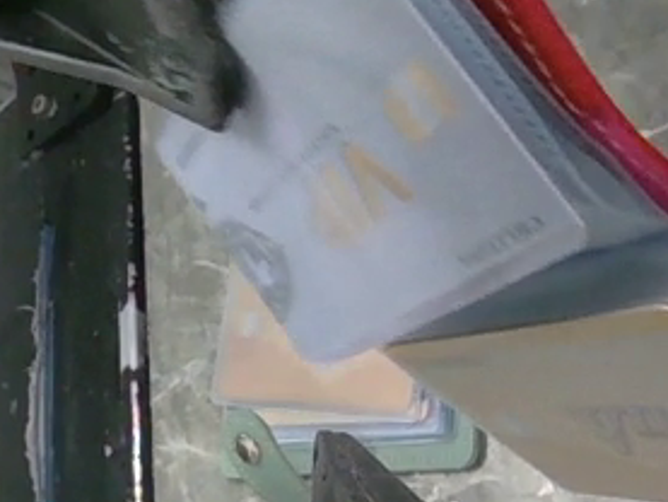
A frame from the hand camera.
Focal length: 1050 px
(1) Is the spot at pixel <66, 363> at a shallower depth than the spot at pixel <384, 435>? Answer in JSON.
Solution: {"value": false}
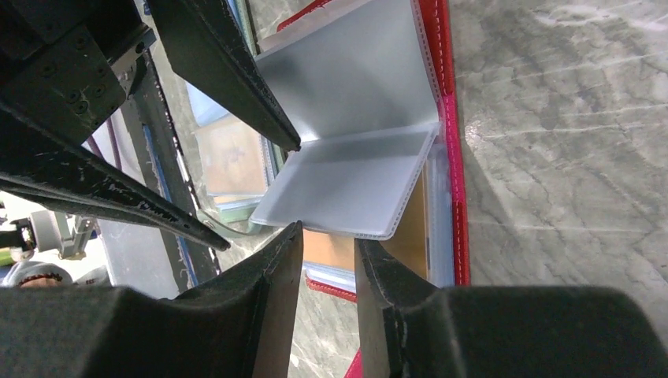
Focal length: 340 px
(2) Is the spot at pixel <30, 242> at a shallower depth than the spot at pixel <37, 22>? Answer in JSON.
Solution: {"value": false}
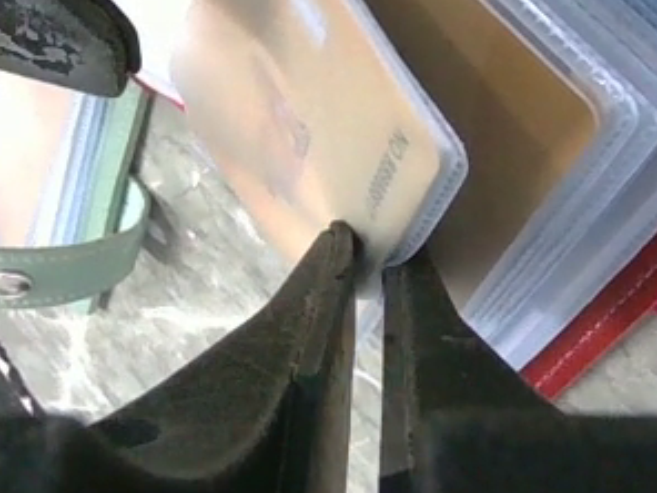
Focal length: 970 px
(3) Is the spot at pixel <631, 45> at a shallower depth than the spot at pixel <369, 127>? Answer in JSON.
Solution: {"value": true}
